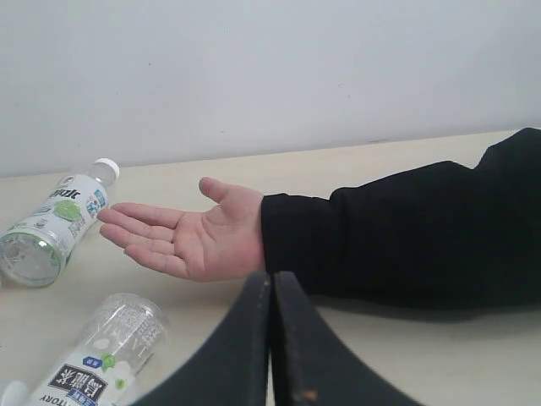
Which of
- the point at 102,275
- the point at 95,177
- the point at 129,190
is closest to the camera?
the point at 102,275

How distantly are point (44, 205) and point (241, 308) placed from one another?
0.411 meters

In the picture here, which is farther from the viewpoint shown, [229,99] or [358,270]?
[229,99]

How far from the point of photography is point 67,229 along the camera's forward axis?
0.413 meters

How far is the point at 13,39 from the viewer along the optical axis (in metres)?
0.602

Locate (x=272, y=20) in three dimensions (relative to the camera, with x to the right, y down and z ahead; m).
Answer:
(0.005, -0.231, 0.584)

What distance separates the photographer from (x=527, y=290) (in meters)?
0.292

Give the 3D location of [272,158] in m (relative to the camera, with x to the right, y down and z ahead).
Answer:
(0.005, -0.044, 0.653)

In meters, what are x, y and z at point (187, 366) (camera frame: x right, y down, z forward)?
(-0.014, 0.031, 0.072)

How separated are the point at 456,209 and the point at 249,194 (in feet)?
0.495

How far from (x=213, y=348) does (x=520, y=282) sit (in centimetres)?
27.8

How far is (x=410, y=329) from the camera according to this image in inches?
13.46

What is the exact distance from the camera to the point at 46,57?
61.6cm

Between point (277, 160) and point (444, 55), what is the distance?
0.935 ft

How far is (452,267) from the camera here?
0.938 feet

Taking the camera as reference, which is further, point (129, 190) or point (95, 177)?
point (129, 190)

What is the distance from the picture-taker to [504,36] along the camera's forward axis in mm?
594

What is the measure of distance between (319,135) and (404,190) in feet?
1.263

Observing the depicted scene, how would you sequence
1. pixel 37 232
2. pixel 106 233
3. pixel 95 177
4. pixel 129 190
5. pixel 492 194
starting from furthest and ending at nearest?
1. pixel 129 190
2. pixel 95 177
3. pixel 37 232
4. pixel 106 233
5. pixel 492 194

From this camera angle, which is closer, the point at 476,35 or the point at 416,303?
the point at 416,303

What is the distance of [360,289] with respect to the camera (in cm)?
31.5

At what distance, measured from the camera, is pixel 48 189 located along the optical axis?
64.7cm

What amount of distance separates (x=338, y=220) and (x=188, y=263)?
0.386 ft
